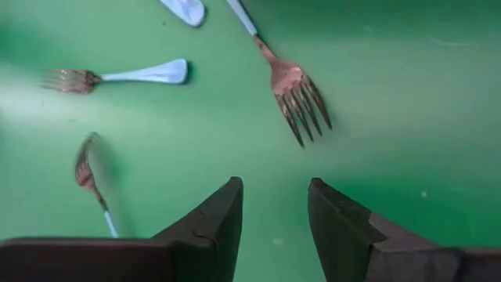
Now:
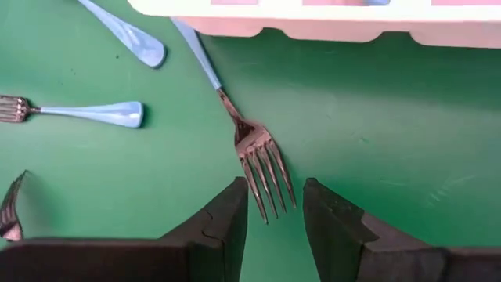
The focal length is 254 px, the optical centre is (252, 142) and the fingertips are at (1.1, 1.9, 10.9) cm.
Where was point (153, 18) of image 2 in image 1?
out of view
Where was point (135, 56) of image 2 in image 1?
[179, 19]
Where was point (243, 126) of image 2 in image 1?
[279, 68]
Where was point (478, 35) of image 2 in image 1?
out of view
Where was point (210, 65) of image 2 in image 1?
[246, 15]
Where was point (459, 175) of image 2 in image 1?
out of view
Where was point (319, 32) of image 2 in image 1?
out of view
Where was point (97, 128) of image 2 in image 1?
[149, 89]
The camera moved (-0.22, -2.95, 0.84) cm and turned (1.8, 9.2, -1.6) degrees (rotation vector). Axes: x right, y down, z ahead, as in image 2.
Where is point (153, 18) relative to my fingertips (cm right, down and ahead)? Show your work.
Match in image 1: out of view, so can't triangulate
Estimated depth ≈ 17.1 cm
Right of the camera = (x - centre x) × depth / focal length = (153 - 252) × 17.1 / 254 = -6.7 cm
Down from the camera = (y - centre y) × depth / focal length = (18 - 142) × 17.1 / 254 = -8.3 cm
From the fingertips = (right, down, depth) - fingertips = (-6.7, -8.3, 17.1) - (1.1, 1.9, 10.9) = (-7.8, -10.2, 6.2) cm
Is that point where the fingertips would close? no
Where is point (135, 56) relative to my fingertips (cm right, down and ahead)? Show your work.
Match in image 1: (179, 19)
Lens distortion: small
With the camera's turn undone = (179, 19) rotated by (-1.8, -9.2, 1.6) degrees = (137, 19)
Parallax in y = 19 - 56 = -37 px
Pixels from centre = 19 - 142 = -123 px
Depth = (focal length × move down - pixels from centre × move ahead) / parallax = (254 × (-2.95) - (-123) × 0.84) / (-37) = (-749.3 - (-103.32)) / (-37) = -645.98 / (-37) = 17.5 cm
Right of the camera = (x - centre x) × depth / focal length = (135 - 252) × 17.5 / 254 = -8.1 cm
Down from the camera = (y - centre y) × depth / focal length = (56 - 142) × 17.5 / 254 = -5.9 cm
From the fingertips = (right, down, depth) - fingertips = (-8.1, -5.9, 17.5) - (1.1, 1.9, 10.9) = (-9.2, -7.8, 6.6) cm
Is that point where the fingertips would close? no
